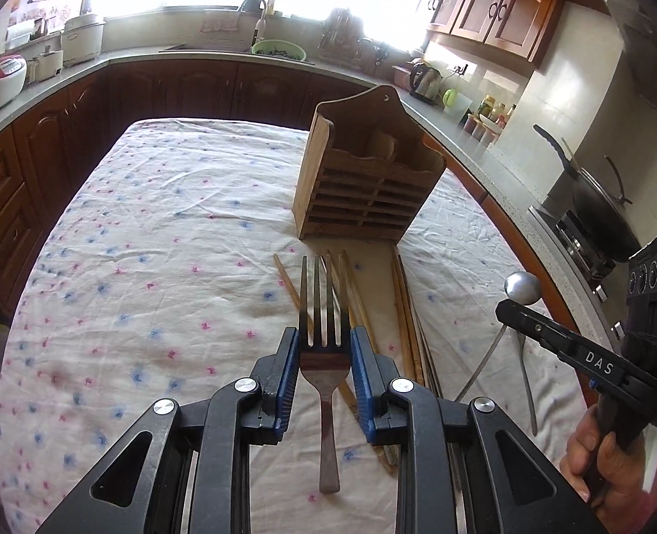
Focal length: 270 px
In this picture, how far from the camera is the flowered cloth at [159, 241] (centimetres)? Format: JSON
{"estimate_cm": 24.9}

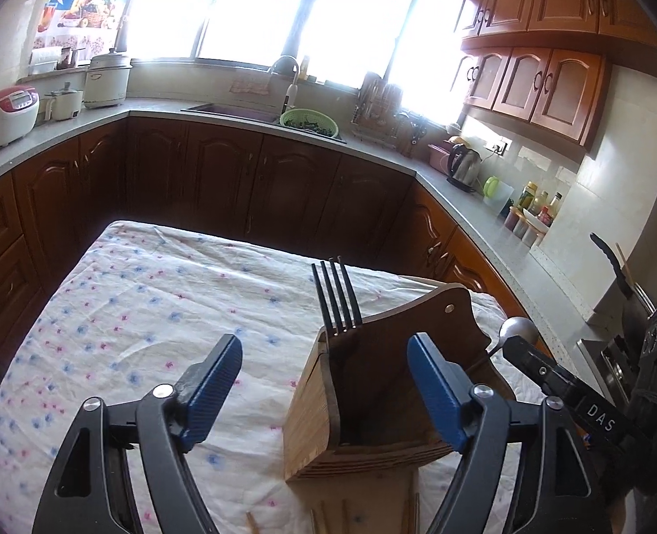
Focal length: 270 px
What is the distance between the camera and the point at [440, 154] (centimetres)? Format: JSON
{"estimate_cm": 142.2}

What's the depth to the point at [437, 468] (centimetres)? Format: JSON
{"estimate_cm": 21.9}

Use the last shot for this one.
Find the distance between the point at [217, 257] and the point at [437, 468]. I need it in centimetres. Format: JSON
{"estimate_cm": 39.5}

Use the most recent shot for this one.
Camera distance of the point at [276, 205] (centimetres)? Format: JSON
{"estimate_cm": 126.7}

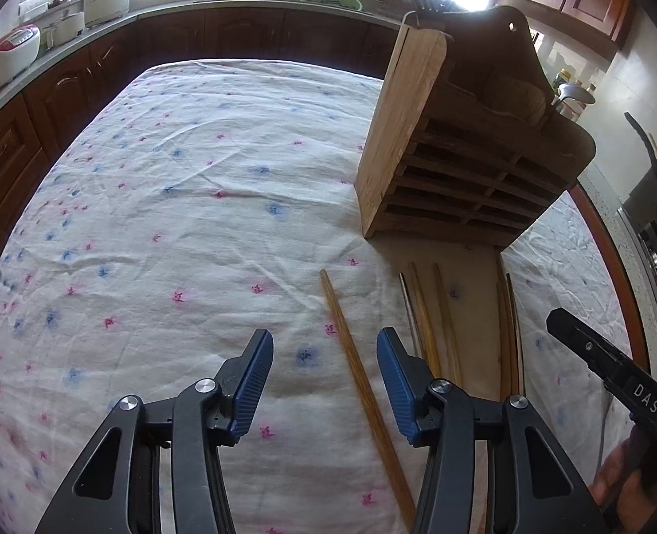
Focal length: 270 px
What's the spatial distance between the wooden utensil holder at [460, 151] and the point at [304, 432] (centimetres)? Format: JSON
{"estimate_cm": 16.4}

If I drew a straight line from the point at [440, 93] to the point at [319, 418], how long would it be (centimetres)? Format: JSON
{"estimate_cm": 16.4}

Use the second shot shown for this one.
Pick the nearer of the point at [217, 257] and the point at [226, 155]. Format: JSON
{"estimate": "point at [217, 257]"}

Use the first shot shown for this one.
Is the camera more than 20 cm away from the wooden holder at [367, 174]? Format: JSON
{"estimate": true}

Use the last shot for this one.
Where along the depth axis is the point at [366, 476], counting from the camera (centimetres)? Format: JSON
{"estimate_cm": 10.9}

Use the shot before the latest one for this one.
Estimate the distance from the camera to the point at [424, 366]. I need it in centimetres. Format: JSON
{"estimate_cm": 9.7}

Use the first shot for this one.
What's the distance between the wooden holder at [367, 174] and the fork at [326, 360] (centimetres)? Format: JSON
{"estimate_cm": 20.8}

